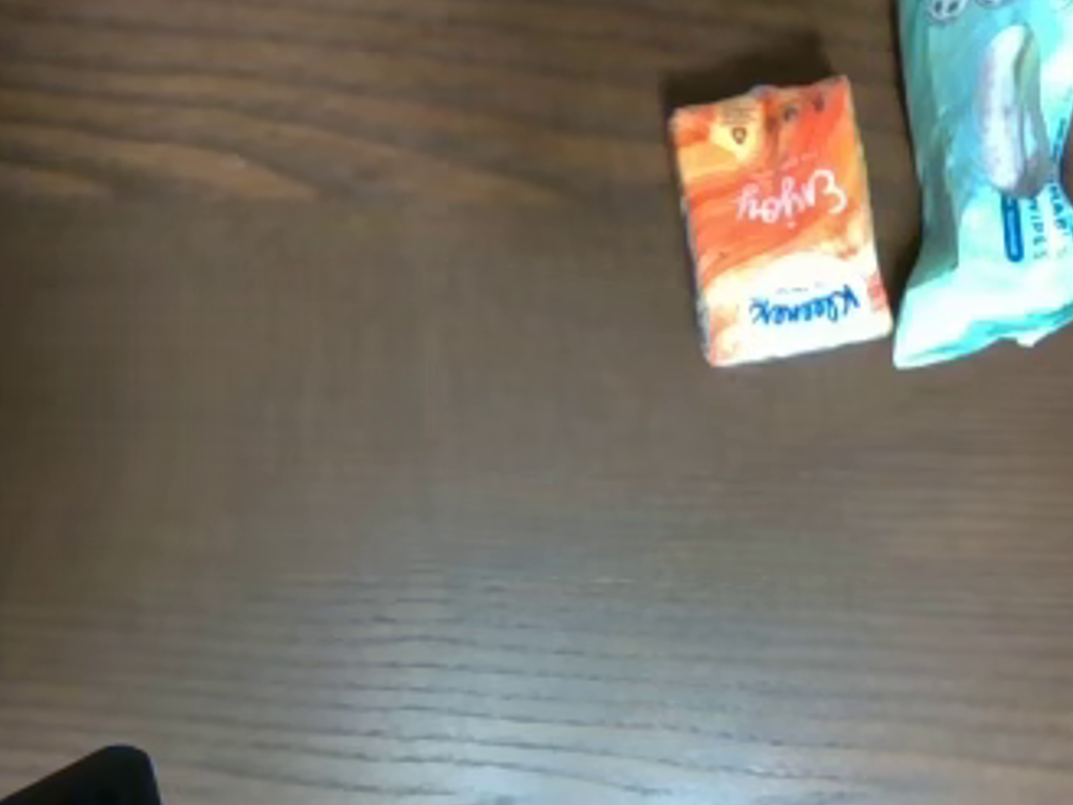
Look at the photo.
Let me know whether the small orange packet @ (793, 299) exceeds 7.1 cm in width. Yes or no?
no

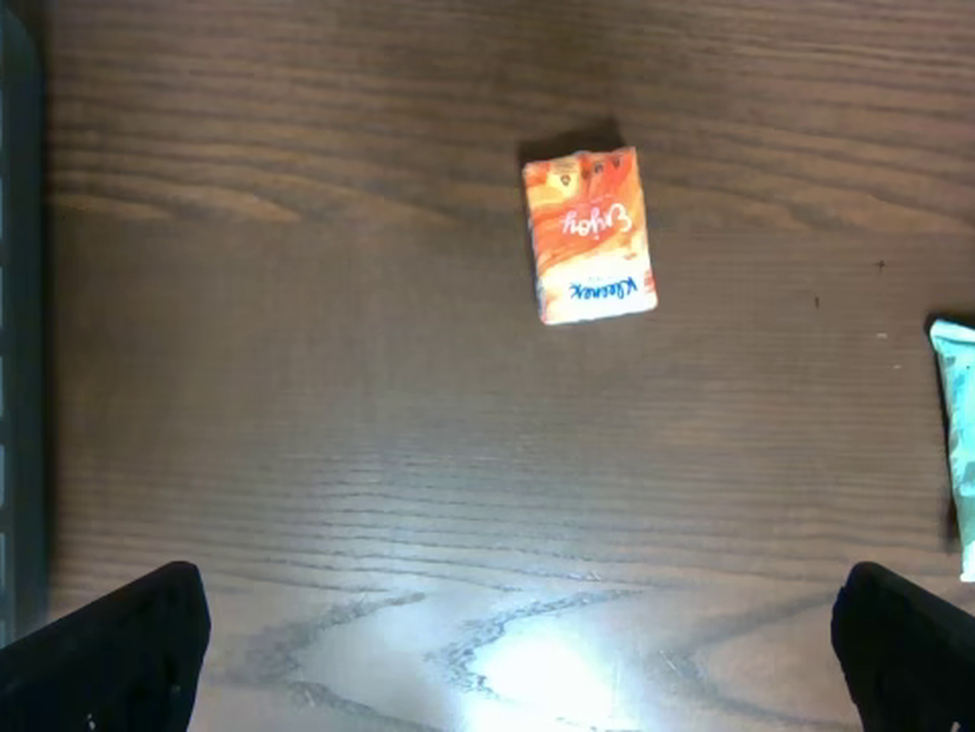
Let me know whether the orange packet @ (583, 186) exceeds 10 cm in width. Yes or no?
no

